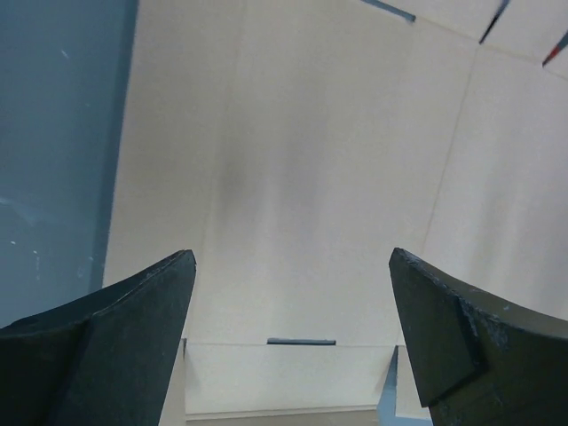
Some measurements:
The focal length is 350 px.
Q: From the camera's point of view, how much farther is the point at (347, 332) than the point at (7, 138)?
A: It's 9.7 centimetres deeper.
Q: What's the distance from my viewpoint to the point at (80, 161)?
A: The depth is 20.3 centimetres.
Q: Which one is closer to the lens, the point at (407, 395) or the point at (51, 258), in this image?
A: The point at (51, 258) is closer.
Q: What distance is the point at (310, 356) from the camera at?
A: 28.1 centimetres or so.
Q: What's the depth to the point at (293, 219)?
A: It's about 25.2 centimetres away.
